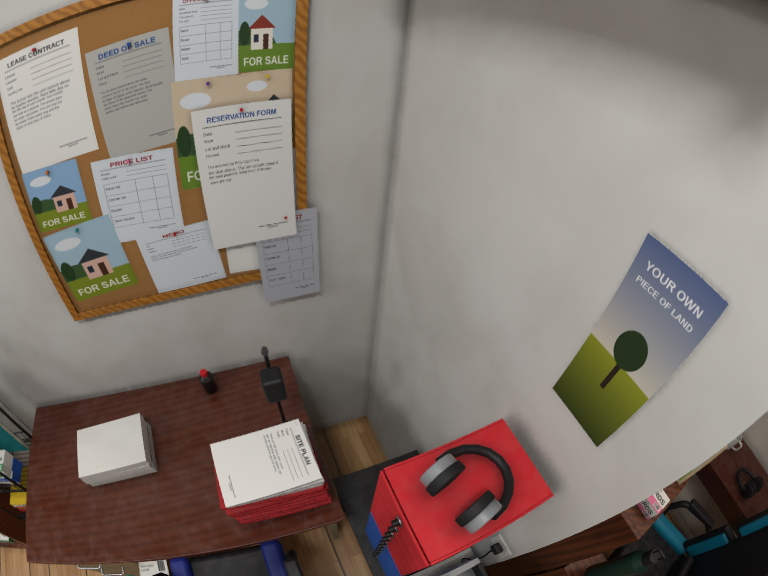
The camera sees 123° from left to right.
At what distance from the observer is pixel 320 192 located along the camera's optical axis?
3.468 feet

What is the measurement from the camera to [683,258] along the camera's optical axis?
347 mm

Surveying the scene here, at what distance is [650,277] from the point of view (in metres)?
0.399

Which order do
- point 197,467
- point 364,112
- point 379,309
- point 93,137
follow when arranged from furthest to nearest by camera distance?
point 379,309
point 197,467
point 364,112
point 93,137

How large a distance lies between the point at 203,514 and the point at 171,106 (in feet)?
3.988

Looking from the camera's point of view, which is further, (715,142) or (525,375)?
(525,375)

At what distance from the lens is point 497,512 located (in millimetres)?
534

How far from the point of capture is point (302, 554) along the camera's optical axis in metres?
1.441

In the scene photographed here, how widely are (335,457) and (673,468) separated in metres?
1.823

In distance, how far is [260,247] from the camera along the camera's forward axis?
41.90 inches

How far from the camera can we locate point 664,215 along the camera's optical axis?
1.189ft

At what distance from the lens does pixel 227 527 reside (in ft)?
2.940

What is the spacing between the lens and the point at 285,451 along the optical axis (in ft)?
2.978

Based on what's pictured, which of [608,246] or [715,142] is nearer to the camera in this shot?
[715,142]

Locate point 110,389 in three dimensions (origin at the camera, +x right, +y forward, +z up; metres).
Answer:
(-1.163, 1.171, -0.432)

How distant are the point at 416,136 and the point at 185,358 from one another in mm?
1163

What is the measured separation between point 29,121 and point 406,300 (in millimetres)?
1279

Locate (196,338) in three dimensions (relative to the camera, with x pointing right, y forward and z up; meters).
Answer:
(-0.705, 1.212, -0.190)

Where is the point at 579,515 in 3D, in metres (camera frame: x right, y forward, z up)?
(0.414, 0.573, -0.482)

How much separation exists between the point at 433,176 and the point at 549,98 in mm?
422

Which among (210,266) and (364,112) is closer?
(364,112)

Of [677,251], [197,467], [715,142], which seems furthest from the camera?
[197,467]

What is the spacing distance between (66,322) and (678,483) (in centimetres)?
207.3
